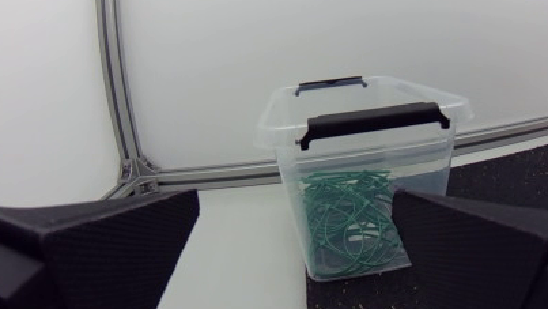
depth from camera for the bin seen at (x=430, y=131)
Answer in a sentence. The distance from the camera to the bin seen at (x=430, y=131) is 22.4 cm.
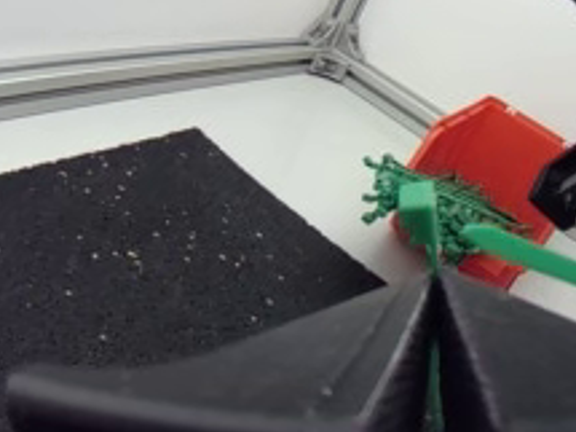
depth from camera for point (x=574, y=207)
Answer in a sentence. The distance from the camera to point (x=574, y=207) is 20.7 cm.
